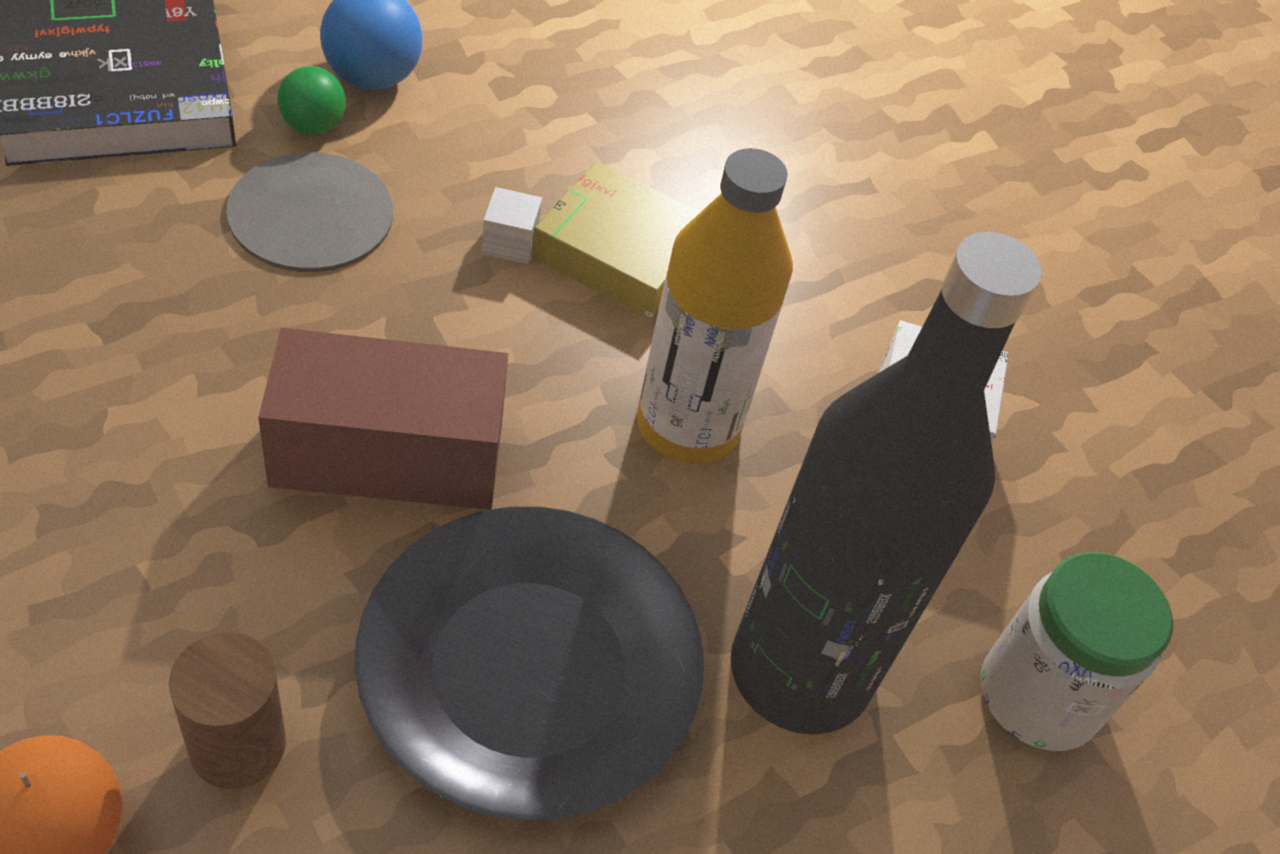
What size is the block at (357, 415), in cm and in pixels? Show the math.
Physical size ≈ 11.9 cm
Endpoints: (261, 405), (500, 432)
Apparent size = √((500 - 261)² + (432 - 405)²) = 241 px
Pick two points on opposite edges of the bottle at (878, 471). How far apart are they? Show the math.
Physical size ≈ 7.3 cm
Endpoints: (814, 434), (973, 527)
Apparent size = √((973 - 814)² + (527 - 434)²) = 184 px
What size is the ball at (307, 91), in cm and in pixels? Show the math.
Physical size ≈ 4.1 cm
Endpoints: (300, 67), (321, 132)
Apparent size = √((321 - 300)² + (132 - 67)²) = 68 px
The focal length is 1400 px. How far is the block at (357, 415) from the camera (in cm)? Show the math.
Distance = focal length × physical size / apparent size = 1400 × 11.9 / 241 = 69.1 cm
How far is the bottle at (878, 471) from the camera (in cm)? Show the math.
Distance = focal length × physical size / apparent size = 1400 × 7.3 / 184 = 55.5 cm
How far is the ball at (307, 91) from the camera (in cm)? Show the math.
Distance = focal length × physical size / apparent size = 1400 × 4.1 / 68 = 84.4 cm
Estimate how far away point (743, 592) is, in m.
0.743
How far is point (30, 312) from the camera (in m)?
0.792
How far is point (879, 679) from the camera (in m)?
0.672
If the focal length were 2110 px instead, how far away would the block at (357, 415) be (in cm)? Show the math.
Distance = focal length × physical size / apparent size = 2110 × 11.9 / 241 = 104.2 cm
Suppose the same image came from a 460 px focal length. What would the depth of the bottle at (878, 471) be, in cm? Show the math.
Distance = focal length × physical size / apparent size = 460 × 7.3 / 184 = 18.2 cm
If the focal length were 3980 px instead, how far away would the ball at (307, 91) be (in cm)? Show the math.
Distance = focal length × physical size / apparent size = 3980 × 4.1 / 68 = 240.0 cm
